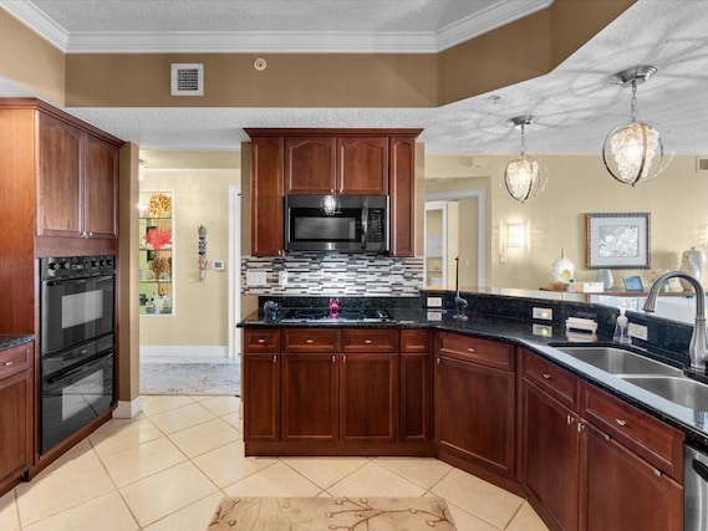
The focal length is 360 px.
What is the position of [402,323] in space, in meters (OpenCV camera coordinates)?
(0.34, 0.42, 2.61)

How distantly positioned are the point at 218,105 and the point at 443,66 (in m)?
1.58

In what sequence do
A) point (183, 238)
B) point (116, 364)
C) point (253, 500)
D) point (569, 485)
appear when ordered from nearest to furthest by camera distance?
1. point (569, 485)
2. point (253, 500)
3. point (116, 364)
4. point (183, 238)

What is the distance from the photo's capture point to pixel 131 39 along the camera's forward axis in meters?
2.40

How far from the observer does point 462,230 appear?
5.98 m

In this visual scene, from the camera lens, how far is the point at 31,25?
7.03ft

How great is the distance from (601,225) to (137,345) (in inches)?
233

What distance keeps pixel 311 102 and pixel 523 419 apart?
8.02 ft

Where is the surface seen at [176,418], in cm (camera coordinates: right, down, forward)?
(-161, 138, 319)

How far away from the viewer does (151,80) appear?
2442 millimetres

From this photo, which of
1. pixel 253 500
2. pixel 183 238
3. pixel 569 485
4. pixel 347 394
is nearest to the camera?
pixel 569 485

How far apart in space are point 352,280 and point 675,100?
8.80 ft

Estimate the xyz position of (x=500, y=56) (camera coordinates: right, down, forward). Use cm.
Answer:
(90, -128, 226)

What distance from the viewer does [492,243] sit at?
5.26m

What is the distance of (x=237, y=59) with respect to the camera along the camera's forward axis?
247 centimetres

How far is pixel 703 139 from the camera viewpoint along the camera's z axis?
11.9ft

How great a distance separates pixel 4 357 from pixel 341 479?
7.24 ft

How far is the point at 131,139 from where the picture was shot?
3.12 m

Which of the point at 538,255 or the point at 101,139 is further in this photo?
the point at 538,255

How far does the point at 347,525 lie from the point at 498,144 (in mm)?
3328

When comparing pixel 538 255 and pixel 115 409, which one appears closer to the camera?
pixel 115 409

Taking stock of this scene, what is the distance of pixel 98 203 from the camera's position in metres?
2.89

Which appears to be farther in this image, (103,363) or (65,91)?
(103,363)
